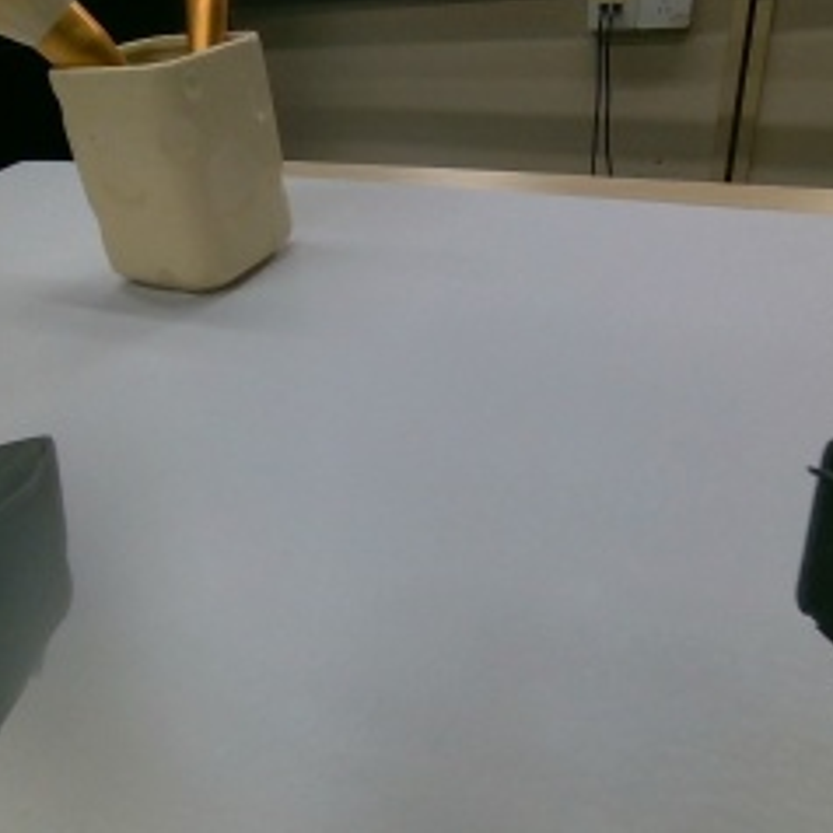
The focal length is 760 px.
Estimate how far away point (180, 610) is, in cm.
20.6
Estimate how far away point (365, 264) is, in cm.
38.8
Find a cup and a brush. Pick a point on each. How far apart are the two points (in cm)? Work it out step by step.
Cup: at (169, 120), depth ≈ 32.7 cm
Brush: at (82, 43), depth ≈ 34.2 cm
Gap across the image ≈ 6.0 cm
Depth gap = 34.2 − 32.7 = 1.5 cm
Distance = √(gap across the image² + depth gap²) = √(6.0² + 1.5²) = 6.2 cm
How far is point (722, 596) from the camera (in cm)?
18.8
